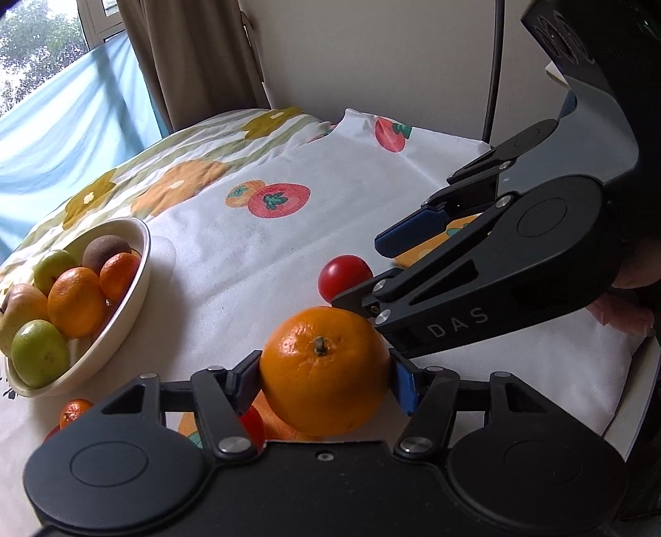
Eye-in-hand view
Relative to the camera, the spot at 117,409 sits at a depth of 69 millimetres.
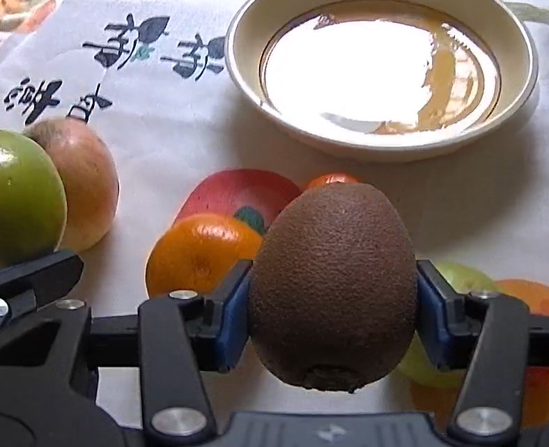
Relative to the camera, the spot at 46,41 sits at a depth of 402 millimetres.
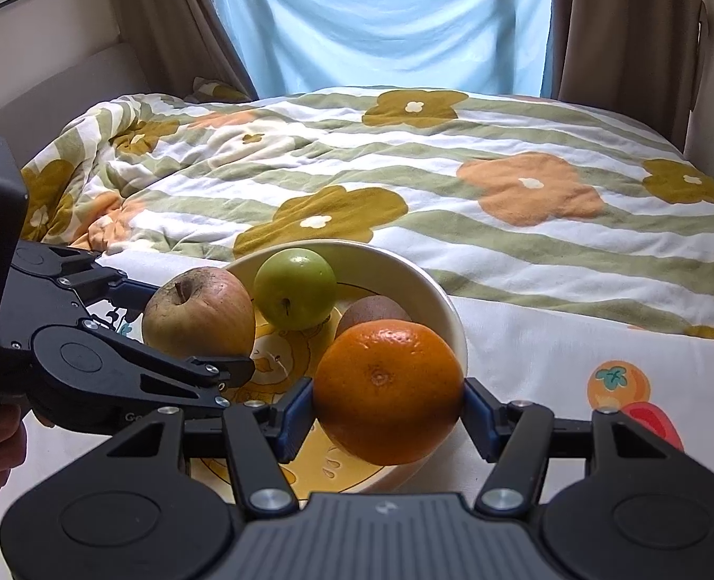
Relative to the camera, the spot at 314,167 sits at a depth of 873 millimetres.
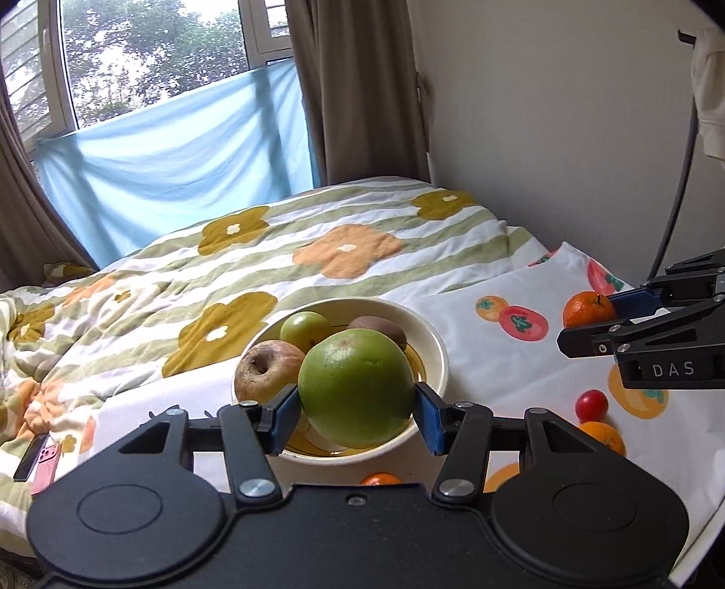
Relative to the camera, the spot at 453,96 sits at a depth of 1088 millimetres.
